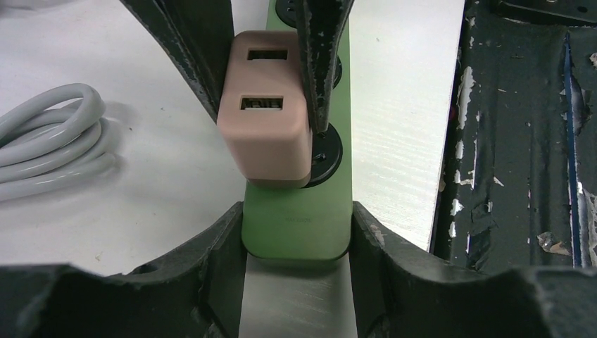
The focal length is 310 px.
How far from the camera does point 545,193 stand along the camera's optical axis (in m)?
0.158

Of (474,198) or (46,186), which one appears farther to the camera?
(474,198)

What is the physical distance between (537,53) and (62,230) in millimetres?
294

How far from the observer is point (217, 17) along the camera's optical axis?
3.43 inches

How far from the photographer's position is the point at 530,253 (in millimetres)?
146

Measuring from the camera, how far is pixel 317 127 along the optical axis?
0.326 feet

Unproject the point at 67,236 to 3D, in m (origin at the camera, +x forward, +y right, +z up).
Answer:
(0.147, -0.116, -0.032)

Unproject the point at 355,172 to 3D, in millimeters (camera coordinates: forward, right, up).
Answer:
(163, 28, -1)

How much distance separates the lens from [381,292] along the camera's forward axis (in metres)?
0.082

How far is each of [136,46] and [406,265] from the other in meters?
0.208

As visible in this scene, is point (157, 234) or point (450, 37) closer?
point (157, 234)

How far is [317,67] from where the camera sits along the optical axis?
7.7 cm

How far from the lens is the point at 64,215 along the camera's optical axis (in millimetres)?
151

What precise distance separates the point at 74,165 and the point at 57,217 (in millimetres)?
35

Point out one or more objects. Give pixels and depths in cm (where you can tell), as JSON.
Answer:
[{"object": "grey cable", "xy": [48, 141]}, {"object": "pink plug", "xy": [264, 133], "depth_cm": 8.4}, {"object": "black round socket", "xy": [329, 151], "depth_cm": 13.1}, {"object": "green power strip", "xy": [296, 211], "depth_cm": 12.3}, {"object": "white table", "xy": [140, 211], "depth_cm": 15.3}]

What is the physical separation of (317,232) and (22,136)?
0.500ft

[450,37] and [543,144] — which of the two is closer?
[543,144]

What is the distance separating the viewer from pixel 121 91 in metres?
0.181
